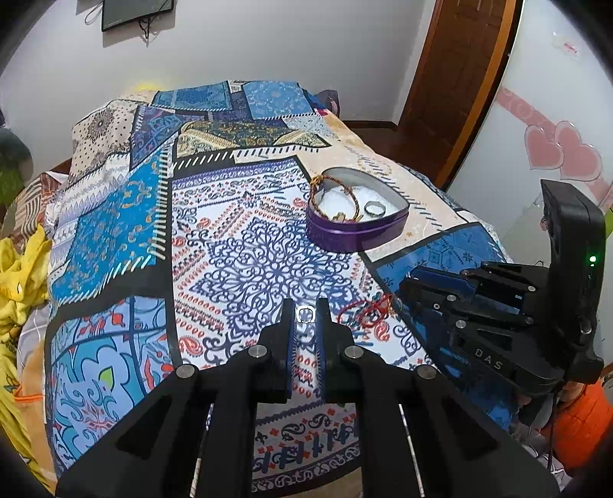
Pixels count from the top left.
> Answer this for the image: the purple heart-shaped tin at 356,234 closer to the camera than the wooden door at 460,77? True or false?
true
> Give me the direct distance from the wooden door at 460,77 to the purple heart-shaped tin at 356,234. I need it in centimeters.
196.1
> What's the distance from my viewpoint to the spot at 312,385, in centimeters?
13.3
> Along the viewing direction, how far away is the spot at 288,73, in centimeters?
122.7
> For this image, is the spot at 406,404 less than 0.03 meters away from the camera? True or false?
false
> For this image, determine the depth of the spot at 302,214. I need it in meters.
0.248
